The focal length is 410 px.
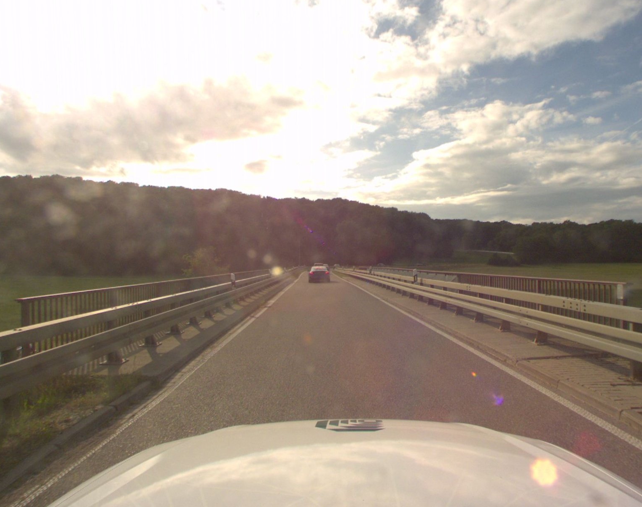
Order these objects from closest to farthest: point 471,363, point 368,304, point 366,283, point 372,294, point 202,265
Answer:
point 471,363 < point 368,304 < point 372,294 < point 366,283 < point 202,265

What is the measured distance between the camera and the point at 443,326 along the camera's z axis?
8.82 meters

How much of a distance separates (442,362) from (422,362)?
313 millimetres

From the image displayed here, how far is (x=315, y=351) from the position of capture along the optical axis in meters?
6.79

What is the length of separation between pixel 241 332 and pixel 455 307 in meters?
5.61

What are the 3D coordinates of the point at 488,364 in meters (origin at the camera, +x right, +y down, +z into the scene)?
(2.33, 1.53, 5.47)

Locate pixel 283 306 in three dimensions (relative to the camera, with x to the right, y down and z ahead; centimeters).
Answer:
(-128, 185, 1430)

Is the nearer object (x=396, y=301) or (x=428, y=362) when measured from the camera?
(x=428, y=362)

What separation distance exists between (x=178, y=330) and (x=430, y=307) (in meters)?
6.74

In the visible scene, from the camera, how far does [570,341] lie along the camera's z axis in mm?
6183

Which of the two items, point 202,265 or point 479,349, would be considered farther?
point 202,265

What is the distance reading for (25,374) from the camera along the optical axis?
4049 millimetres

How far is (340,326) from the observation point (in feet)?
30.5

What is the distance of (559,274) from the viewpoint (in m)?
7.61

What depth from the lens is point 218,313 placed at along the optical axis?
11.6 m

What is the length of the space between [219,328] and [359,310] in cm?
440

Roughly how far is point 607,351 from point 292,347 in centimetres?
484

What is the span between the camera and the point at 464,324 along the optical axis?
8.25 m

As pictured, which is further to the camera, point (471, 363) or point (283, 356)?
point (283, 356)

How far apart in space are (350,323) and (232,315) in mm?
3471

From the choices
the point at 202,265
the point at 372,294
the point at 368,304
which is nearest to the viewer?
the point at 368,304

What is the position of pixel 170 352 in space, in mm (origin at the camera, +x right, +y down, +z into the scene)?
(-2386, 1581, 6651)

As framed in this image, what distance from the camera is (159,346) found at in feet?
23.1
